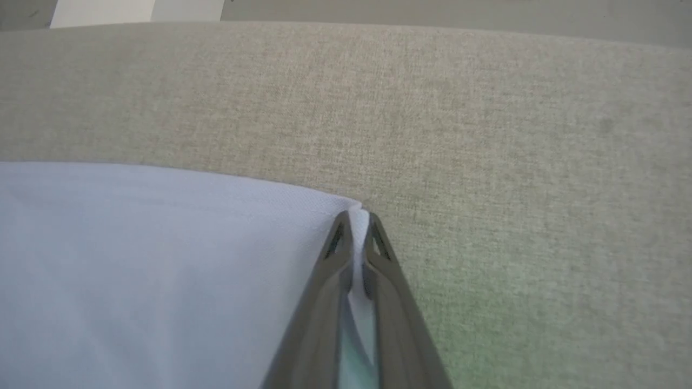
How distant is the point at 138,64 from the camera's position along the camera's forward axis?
14.2cm

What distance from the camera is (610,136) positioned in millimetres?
105

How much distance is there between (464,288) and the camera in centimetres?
9.8

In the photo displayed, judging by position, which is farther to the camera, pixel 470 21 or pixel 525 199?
pixel 470 21

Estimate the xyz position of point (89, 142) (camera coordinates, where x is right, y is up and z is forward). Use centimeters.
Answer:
(-13.3, 2.6, 13.3)

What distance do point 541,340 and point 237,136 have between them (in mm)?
148

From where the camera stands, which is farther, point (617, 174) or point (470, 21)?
point (470, 21)

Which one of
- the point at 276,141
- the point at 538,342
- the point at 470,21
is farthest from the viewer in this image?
the point at 470,21

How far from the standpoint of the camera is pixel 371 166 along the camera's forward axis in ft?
0.38

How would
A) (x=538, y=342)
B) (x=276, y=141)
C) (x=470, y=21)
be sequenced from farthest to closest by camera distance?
1. (x=470, y=21)
2. (x=276, y=141)
3. (x=538, y=342)

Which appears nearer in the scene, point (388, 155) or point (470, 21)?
point (388, 155)

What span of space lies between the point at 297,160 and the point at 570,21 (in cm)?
62.5

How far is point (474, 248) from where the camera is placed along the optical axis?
0.10m

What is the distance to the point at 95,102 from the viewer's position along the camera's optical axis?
13.8 cm

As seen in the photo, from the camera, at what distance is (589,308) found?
9.3 centimetres

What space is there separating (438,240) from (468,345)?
3.8cm

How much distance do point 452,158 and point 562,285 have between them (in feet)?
0.20

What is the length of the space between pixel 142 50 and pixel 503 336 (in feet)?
0.73

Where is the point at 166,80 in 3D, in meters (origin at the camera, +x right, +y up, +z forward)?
(-0.094, 0.059, 0.136)

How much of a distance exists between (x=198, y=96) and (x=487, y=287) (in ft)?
0.51

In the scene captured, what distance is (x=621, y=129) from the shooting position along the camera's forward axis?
0.11 metres

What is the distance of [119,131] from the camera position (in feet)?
0.43

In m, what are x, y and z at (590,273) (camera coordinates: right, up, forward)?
(0.089, -0.029, 0.094)
